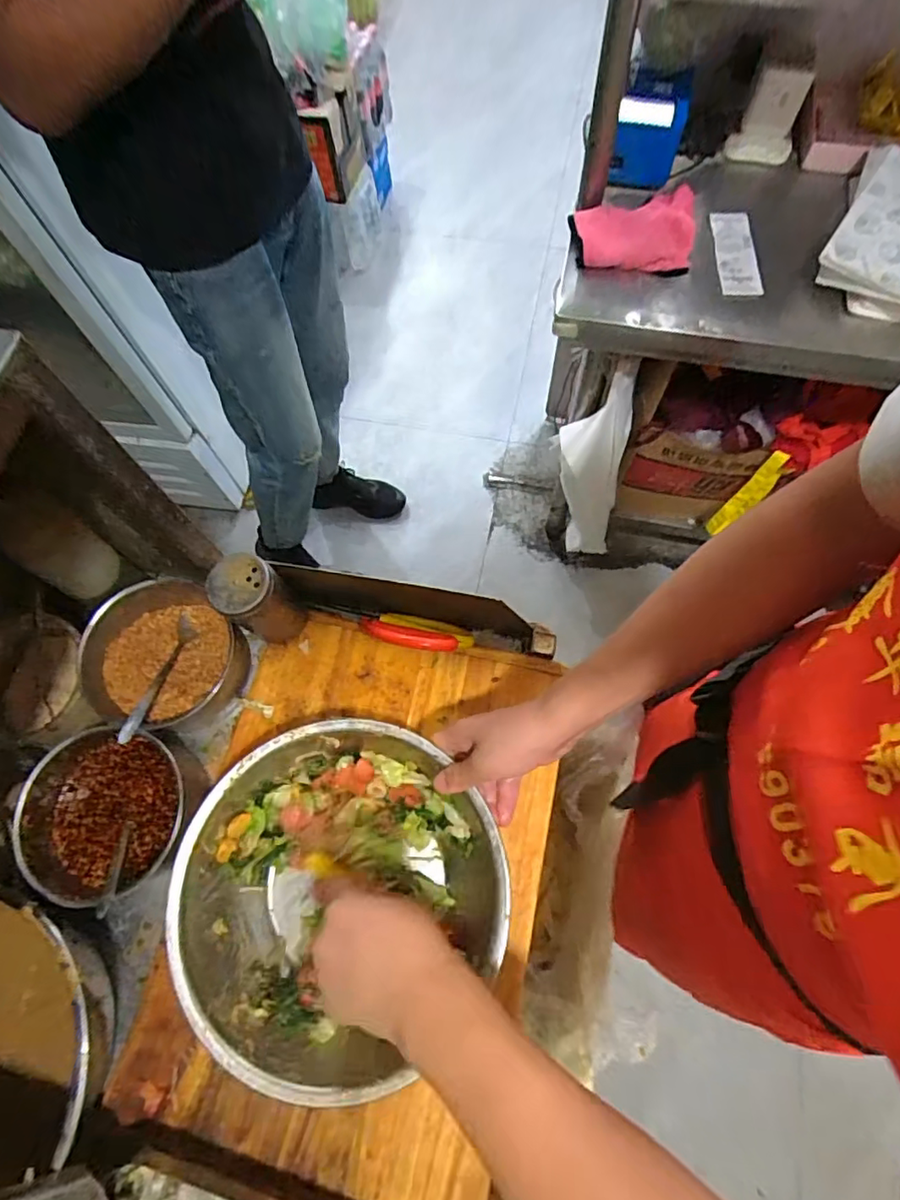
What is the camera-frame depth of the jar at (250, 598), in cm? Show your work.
Edges: (214, 566), (302, 631)
Actual size parallel to the image plane ~ 11.2 cm
Size in the image = sqrt((302 - 214)**2 + (631 - 566)**2) = 109 px
Focal length ~ 580 px
Depth = focal length * actual size / size in the image = 580 * 11.2 / 109 = 59.6 cm
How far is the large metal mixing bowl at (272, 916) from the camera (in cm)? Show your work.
Edges: (336, 718), (336, 1107)
Actual size parallel to the image plane ~ 34.2 cm
Size in the image = 1107 - 718 = 389 px
Depth = focal length * actual size / size in the image = 580 * 34.2 / 389 = 51.0 cm
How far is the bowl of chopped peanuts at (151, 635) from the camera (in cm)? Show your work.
Edges: (79, 657), (251, 657)
Actual size parallel to the image plane ~ 17.9 cm
Size in the image = 251 - 79 = 172 px
Depth = focal length * actual size / size in the image = 580 * 17.9 / 172 = 60.4 cm
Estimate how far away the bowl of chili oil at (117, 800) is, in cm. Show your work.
Edges: (12, 806), (199, 805)
Actual size parallel to the image plane ~ 17.6 cm
Size in the image = sqrt((199 - 12)**2 + (806 - 805)**2) = 187 px
Depth = focal length * actual size / size in the image = 580 * 17.6 / 187 = 54.6 cm
